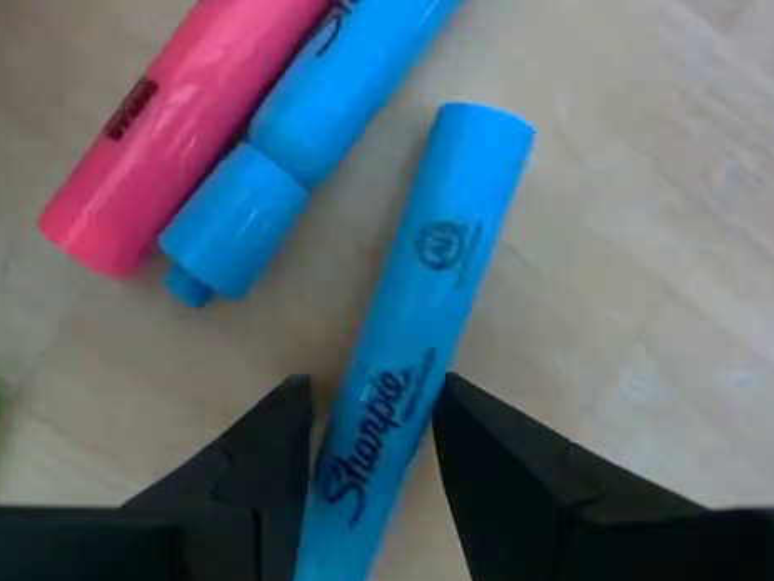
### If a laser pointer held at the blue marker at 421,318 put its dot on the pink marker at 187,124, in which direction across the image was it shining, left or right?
left

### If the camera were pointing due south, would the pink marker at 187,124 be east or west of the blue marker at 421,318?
east

